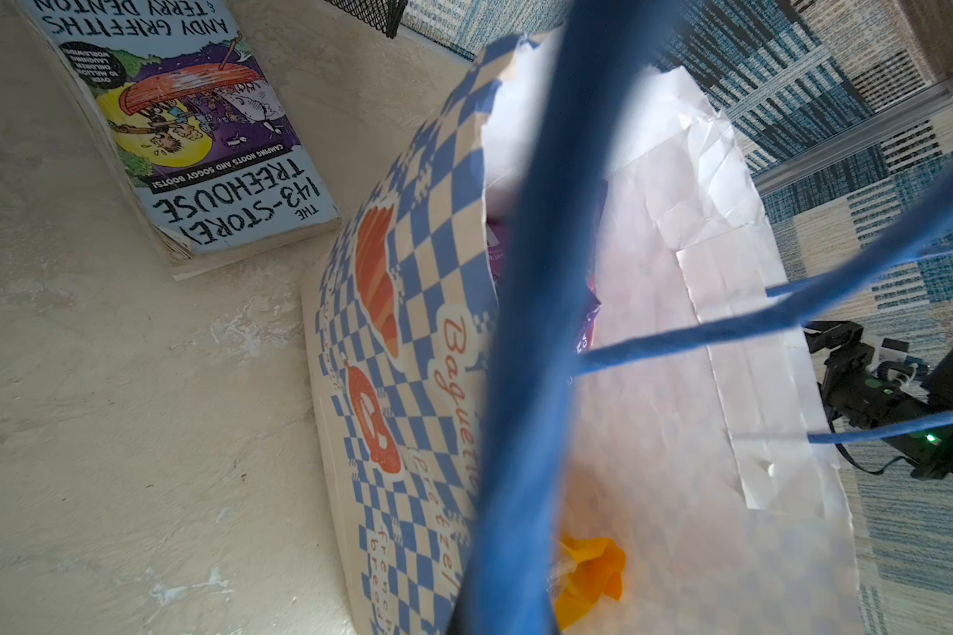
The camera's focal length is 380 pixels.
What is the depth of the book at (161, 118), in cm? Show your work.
Real size ≈ 13.9 cm
Opposite edges: (103, 153), (257, 63)
Apparent size = √((257 − 103)² + (153 − 63)²) = 178 px
Distance = focal length × real size / apparent size = 380 × 13.9 / 178 = 29.7 cm
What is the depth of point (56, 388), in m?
0.235
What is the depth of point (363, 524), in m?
0.237
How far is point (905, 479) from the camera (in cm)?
60.0
